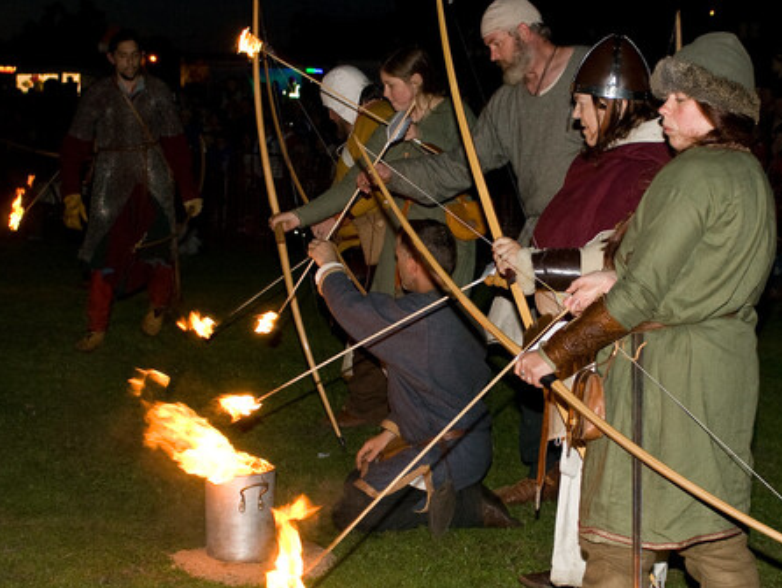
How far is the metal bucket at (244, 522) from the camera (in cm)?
513.7
